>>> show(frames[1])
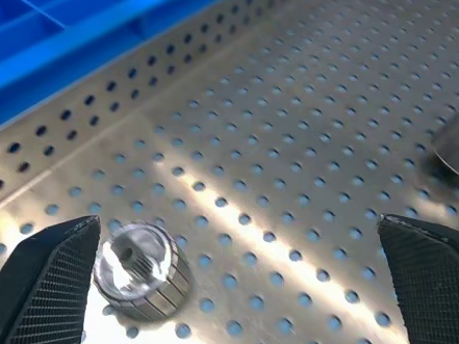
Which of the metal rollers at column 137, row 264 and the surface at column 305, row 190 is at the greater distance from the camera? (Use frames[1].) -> the surface at column 305, row 190
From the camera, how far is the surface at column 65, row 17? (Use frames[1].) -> 26.1 centimetres
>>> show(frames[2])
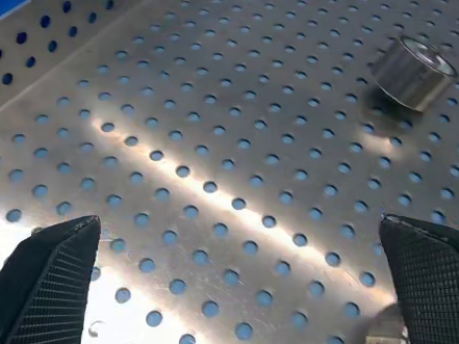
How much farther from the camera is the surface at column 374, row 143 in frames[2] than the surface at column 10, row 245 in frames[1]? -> 3.3 centimetres
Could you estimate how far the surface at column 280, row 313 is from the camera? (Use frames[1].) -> 19.3 centimetres
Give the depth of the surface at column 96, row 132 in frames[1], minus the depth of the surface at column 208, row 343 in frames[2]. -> 8.4 centimetres
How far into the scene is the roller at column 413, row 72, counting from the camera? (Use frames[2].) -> 22.3 centimetres
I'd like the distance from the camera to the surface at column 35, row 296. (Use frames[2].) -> 6.3 centimetres
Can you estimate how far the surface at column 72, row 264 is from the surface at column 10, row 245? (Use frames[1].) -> 14.3 centimetres
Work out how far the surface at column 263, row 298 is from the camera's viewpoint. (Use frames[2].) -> 17.4 centimetres
